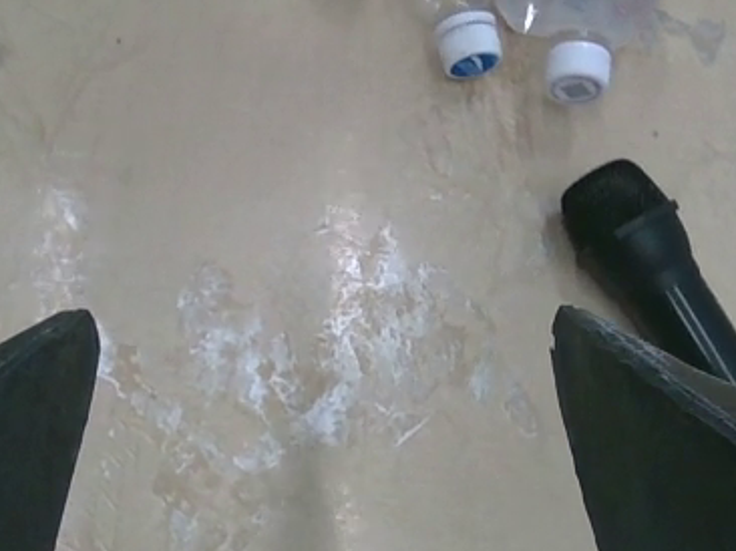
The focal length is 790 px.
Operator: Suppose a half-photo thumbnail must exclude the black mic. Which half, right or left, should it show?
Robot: Left.
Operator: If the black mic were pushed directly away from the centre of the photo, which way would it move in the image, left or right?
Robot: Right.
